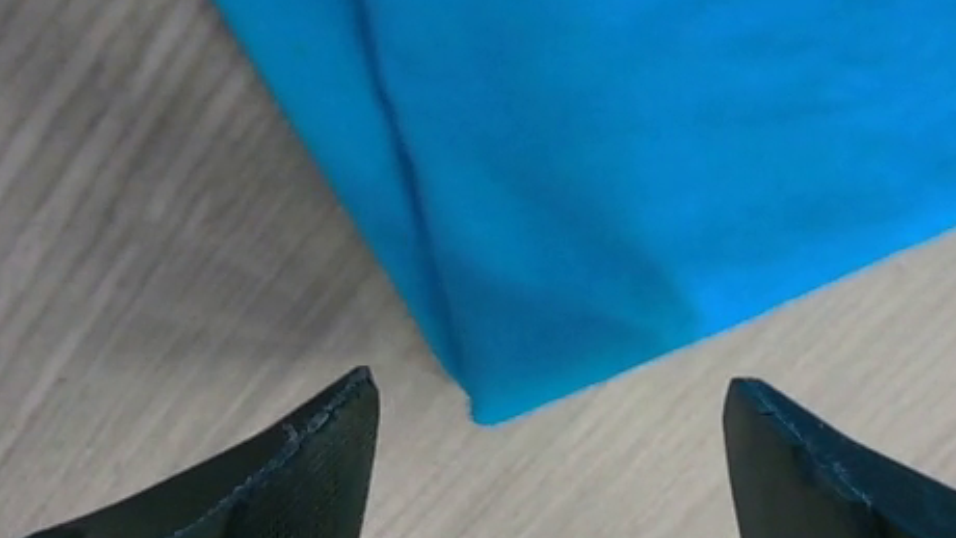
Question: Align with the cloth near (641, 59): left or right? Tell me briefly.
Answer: It's right for the cloth near (641, 59).

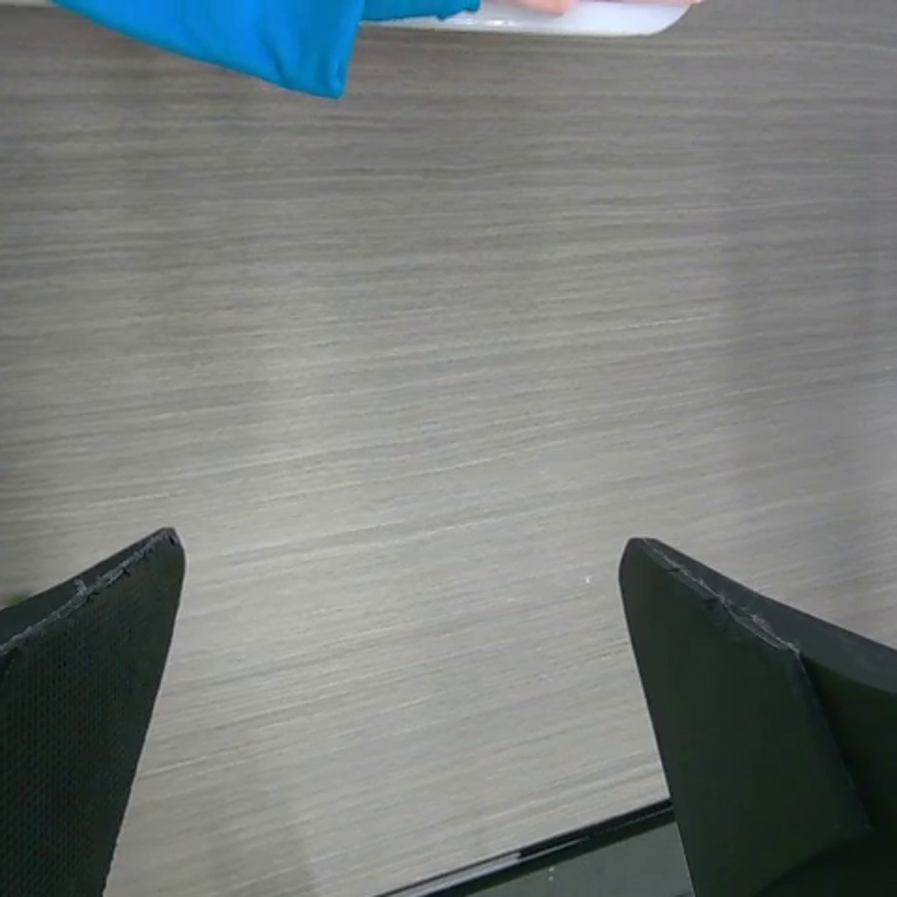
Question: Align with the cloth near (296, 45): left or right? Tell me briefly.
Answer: It's left for the cloth near (296, 45).

